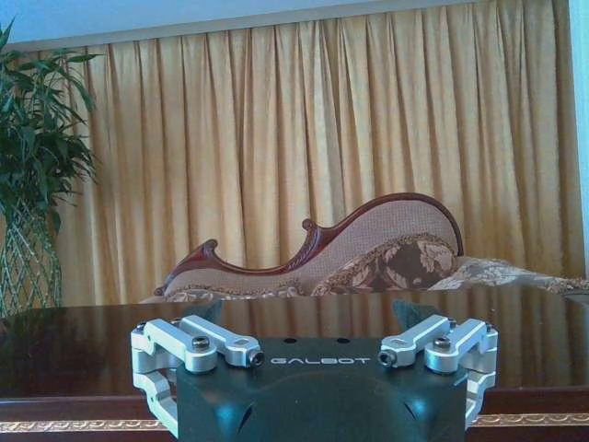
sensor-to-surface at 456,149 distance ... 2.46 m
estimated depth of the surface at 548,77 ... 2.41 m
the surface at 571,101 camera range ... 2.40 m
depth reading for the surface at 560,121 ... 2.40 m
